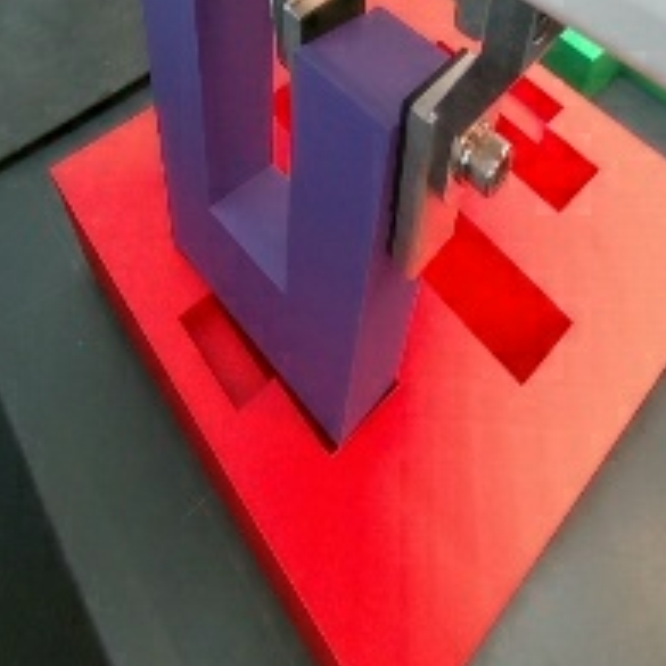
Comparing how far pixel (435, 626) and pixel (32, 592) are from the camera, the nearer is pixel (435, 626).
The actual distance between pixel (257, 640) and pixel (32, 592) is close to three inches.
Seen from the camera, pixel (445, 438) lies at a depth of seven inches.
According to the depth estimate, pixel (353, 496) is seven inches from the camera.
